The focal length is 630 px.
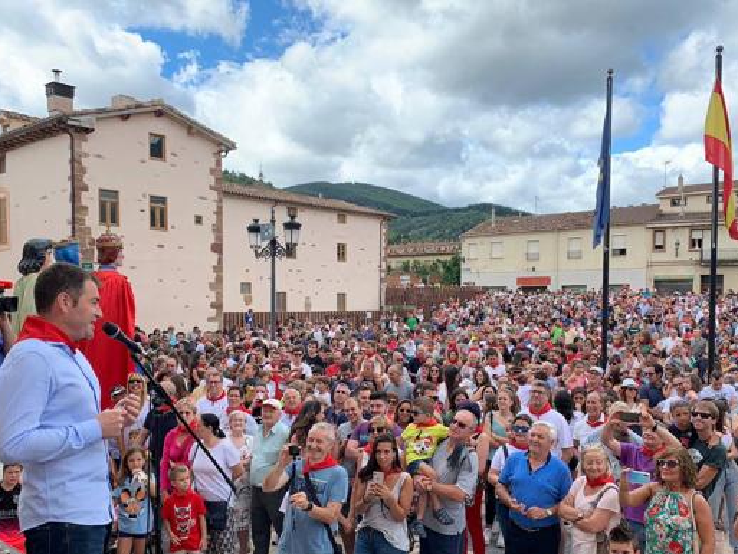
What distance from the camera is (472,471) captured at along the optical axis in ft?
16.2

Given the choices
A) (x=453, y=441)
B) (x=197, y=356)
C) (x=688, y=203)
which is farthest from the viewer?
(x=688, y=203)

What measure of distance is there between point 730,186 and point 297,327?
17.1m

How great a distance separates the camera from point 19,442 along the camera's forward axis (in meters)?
2.18

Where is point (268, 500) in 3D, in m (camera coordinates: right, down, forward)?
(-0.87, 1.93, 5.43)

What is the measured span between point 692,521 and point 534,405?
2274 mm

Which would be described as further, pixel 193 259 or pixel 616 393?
pixel 193 259

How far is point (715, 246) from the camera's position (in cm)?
1052

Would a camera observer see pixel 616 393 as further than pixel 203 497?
Yes

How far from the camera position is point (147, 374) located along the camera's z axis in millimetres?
2932

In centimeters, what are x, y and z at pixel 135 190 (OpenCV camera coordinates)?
(-839, -310, 2256)

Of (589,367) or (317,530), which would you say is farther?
(589,367)

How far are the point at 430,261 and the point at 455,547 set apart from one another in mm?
64231

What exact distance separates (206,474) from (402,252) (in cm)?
6549

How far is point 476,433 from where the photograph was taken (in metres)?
5.60

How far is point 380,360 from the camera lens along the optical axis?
1117 centimetres

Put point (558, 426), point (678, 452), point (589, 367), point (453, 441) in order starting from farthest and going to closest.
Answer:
point (589, 367)
point (558, 426)
point (453, 441)
point (678, 452)

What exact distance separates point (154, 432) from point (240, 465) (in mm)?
1048

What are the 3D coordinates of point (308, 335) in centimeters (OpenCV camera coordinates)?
(-182, 177, 1884)

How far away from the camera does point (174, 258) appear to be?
23.7 metres

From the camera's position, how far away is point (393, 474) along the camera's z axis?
4606 mm

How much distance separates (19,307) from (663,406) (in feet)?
22.9

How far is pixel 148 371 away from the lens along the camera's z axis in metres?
2.99
